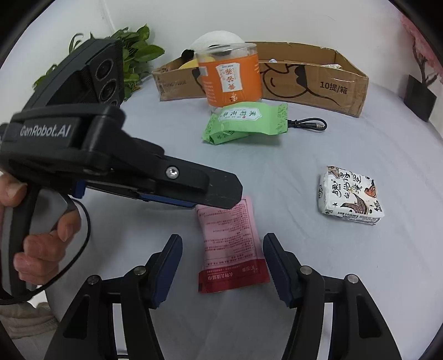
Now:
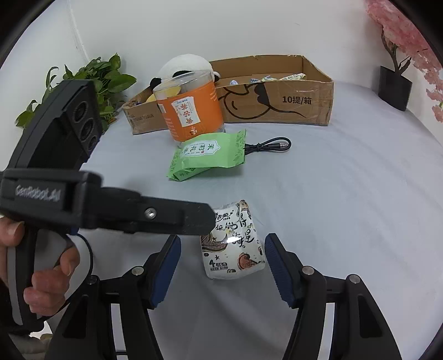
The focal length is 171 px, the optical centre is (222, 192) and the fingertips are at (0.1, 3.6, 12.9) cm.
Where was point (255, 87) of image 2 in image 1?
[296, 68]
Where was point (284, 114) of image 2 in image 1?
[320, 99]
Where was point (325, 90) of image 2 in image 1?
[360, 84]
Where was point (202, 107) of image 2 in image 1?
[246, 75]
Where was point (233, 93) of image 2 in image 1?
[273, 70]
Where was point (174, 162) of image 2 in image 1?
[209, 126]
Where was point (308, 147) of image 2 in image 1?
[342, 133]
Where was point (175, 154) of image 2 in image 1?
[211, 119]
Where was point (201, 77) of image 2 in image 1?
[248, 48]
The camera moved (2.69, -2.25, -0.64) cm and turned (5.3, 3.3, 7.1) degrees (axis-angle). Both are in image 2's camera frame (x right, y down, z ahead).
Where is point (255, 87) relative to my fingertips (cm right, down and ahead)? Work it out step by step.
Match in image 1: (296, 68)
Lens distortion: too large to triangulate
Depth by eye ≈ 21.4 cm
Right of the camera ≈ 4.9 cm
Down from the camera ≈ -15.4 cm
From the fingertips = (right, down, depth) - fingertips = (4.9, -15.4, 21.4) - (0.1, 3.6, 12.9) = (4.8, -19.0, 8.5) cm
Would the fingertips close on that exact spot? no
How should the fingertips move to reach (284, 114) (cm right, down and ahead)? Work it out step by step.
Match in image 1: (320, 99)
Lens distortion: too large to triangulate
Depth by eye ≈ 23.7 cm
Right of the camera ≈ 9.9 cm
Down from the camera ≈ -12.4 cm
From the fingertips = (right, down, depth) - fingertips = (9.9, -12.4, 23.7) - (0.1, 3.6, 12.9) = (9.8, -16.0, 10.8) cm
Would the fingertips close on that exact spot? no
